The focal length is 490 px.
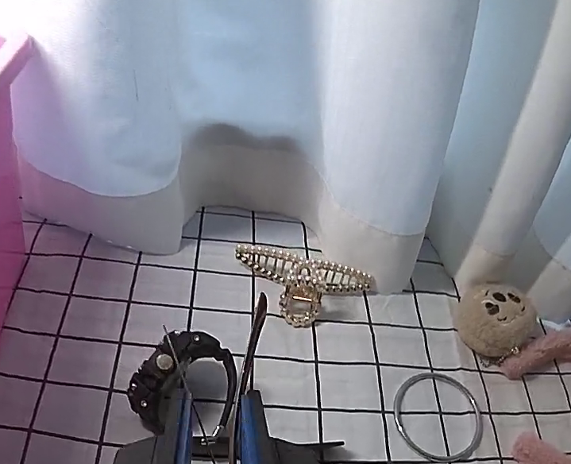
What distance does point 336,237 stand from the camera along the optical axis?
15.44 inches

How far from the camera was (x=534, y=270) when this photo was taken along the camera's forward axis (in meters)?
0.404

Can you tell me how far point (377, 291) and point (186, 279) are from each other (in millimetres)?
160

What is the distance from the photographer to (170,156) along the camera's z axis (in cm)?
34.9

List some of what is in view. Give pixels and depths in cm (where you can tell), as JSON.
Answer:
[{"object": "thin dark hair clip", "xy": [256, 322]}, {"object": "silver bangle", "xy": [438, 416]}, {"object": "grid cloth", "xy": [375, 355], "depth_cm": 35.6}]

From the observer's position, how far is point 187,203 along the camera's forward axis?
41.3 cm

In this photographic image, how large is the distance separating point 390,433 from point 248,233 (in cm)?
21.2

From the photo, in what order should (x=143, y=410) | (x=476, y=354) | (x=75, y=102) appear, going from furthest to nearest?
(x=476, y=354) > (x=75, y=102) > (x=143, y=410)

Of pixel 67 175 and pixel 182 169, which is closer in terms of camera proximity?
pixel 67 175

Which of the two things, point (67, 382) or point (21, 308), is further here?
point (21, 308)

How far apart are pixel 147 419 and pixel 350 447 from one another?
5.27 inches

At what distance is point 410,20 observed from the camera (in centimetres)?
25.5

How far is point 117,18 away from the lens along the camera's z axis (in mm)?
248

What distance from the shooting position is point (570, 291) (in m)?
0.390

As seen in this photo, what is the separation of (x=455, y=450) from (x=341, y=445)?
0.289ft

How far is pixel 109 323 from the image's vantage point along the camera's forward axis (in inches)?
13.02

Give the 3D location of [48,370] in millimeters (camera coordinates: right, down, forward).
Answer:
(-160, 93, 291)

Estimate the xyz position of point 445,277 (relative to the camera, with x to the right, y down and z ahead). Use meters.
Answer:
(0.151, 0.040, 0.436)
